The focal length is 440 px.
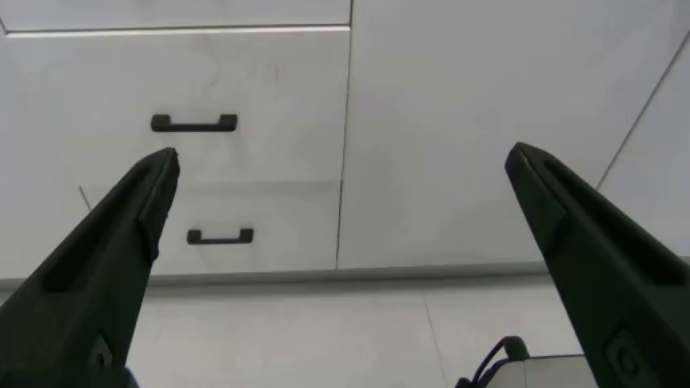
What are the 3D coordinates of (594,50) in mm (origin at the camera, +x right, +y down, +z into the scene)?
(288, -168, 521)

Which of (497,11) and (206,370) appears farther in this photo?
(206,370)

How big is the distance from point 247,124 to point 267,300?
0.40m

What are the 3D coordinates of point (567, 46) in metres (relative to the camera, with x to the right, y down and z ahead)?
(0.255, -0.170, 0.514)

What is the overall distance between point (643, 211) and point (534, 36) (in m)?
0.41

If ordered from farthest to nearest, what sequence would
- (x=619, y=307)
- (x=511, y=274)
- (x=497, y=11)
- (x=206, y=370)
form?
(x=511, y=274) → (x=206, y=370) → (x=497, y=11) → (x=619, y=307)

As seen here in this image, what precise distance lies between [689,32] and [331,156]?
44.0cm

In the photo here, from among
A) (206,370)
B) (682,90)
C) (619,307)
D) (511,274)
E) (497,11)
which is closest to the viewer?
(619,307)

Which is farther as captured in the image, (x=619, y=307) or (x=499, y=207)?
(x=499, y=207)

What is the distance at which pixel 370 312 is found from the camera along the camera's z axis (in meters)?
0.81

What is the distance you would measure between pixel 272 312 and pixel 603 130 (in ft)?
1.95

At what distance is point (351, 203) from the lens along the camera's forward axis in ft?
2.11

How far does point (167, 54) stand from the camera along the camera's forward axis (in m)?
0.46

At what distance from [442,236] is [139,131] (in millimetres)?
477

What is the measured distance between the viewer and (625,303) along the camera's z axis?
0.09 meters

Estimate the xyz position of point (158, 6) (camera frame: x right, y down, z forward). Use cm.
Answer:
(-19.2, -19.3, 43.0)

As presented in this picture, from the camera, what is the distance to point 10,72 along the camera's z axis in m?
0.46

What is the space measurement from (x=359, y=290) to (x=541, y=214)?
2.429 ft

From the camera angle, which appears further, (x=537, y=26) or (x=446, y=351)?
(x=446, y=351)

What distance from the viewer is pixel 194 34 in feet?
1.46

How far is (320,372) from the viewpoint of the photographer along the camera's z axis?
726 mm

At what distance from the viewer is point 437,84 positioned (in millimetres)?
526

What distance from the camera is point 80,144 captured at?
1.714ft
